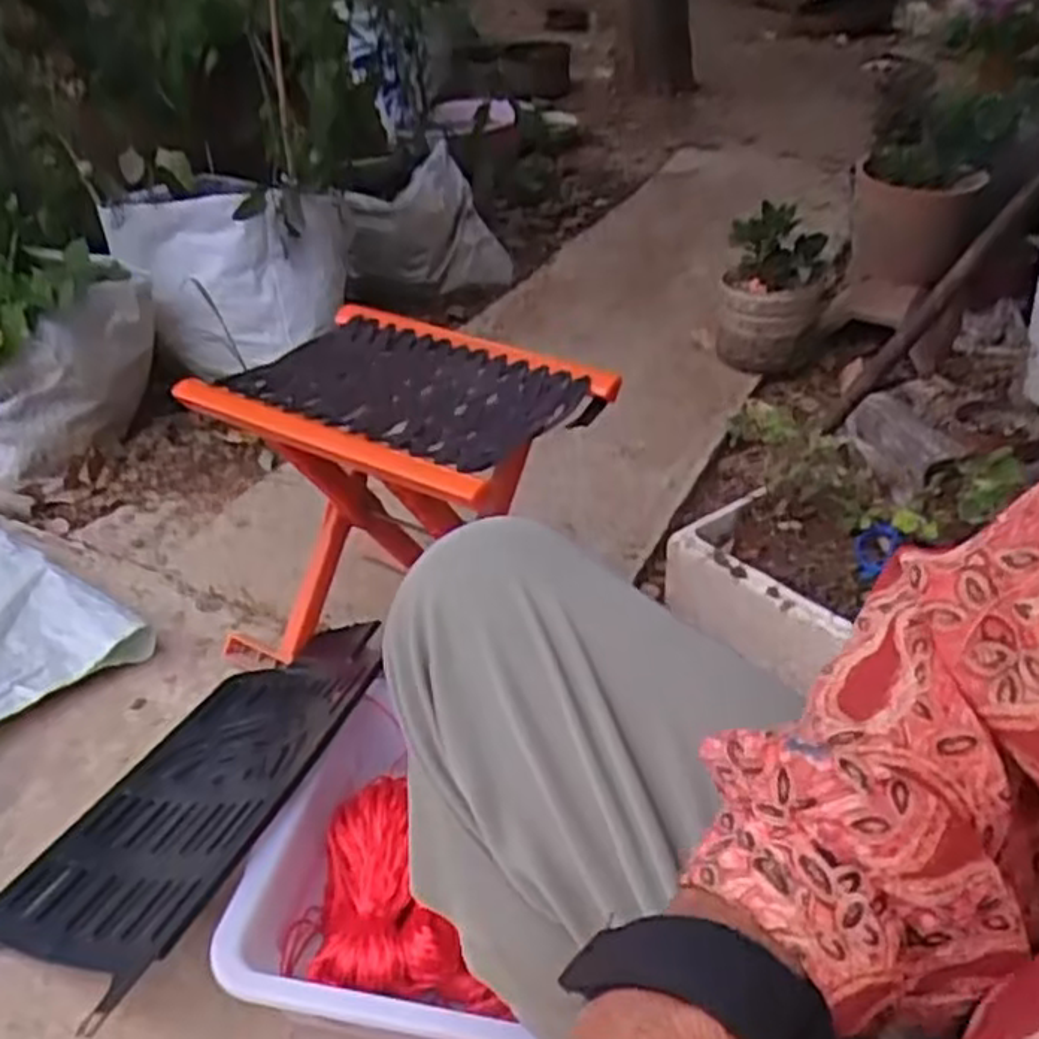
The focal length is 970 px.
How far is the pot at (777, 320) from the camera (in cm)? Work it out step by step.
Edge pixels: (716, 314), (821, 314)
True span ≈ 17.1 cm
Apparent span = 821 - 716 = 105 px
Distance from the camera = focal length × true span / apparent span = 970 × 17.1 / 105 = 158.0 cm
